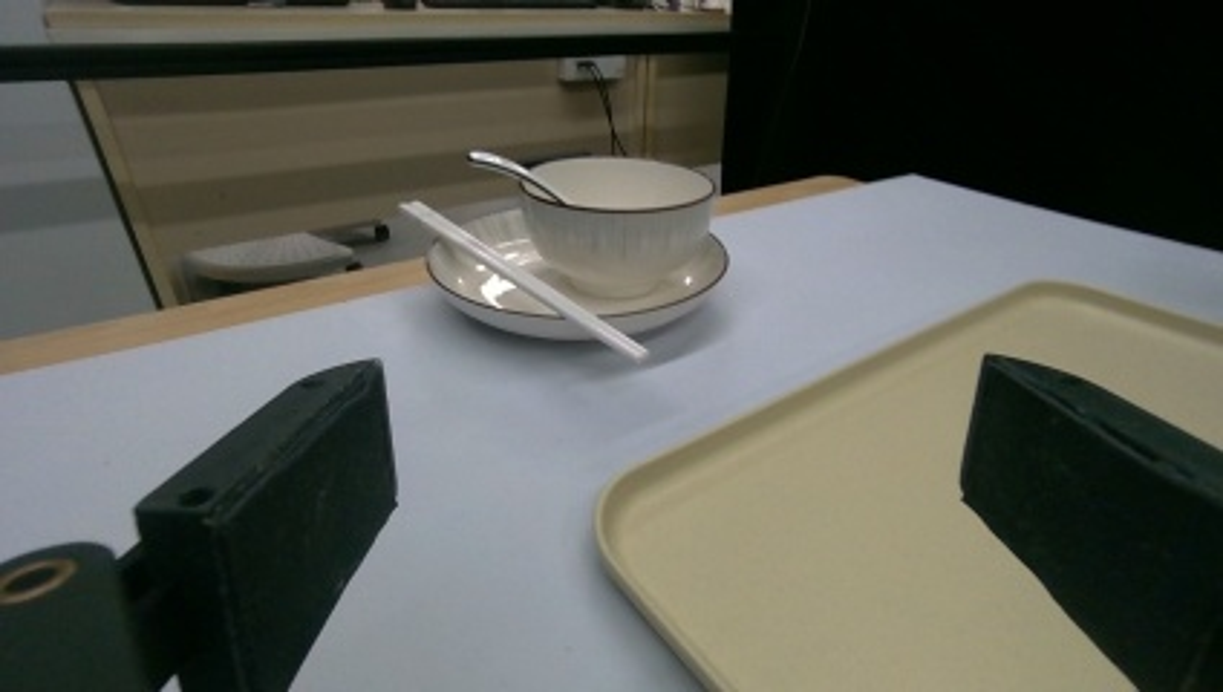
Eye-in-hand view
> how wide the white bowl at <618, 237> is (inches)?
3.9 inches wide.
> Do you think the tray at <803, 557> or the spoon at <483, 160> is closer to the camera?
It's the tray.
